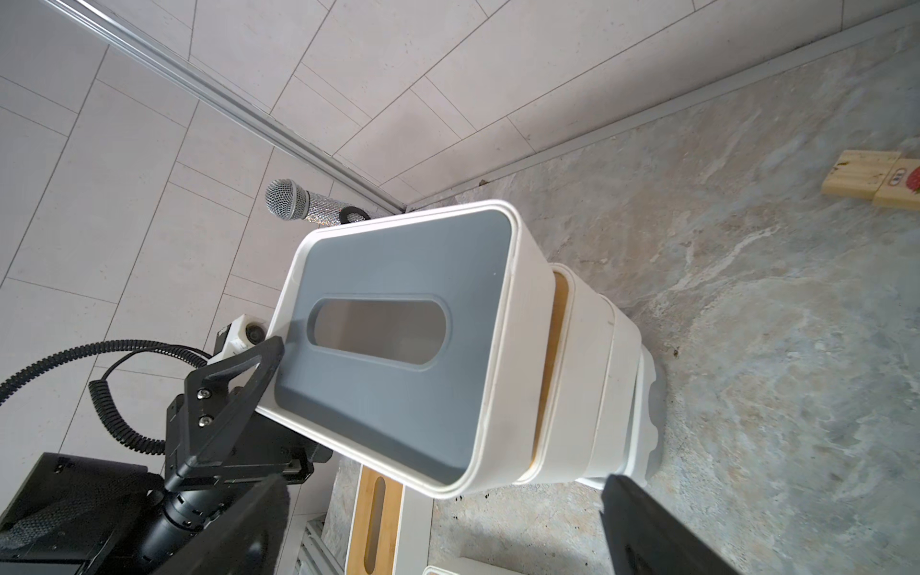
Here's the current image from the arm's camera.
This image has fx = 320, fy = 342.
The top grey-lidded box at (419, 396) lies roughly 7 centimetres from the fingertips.
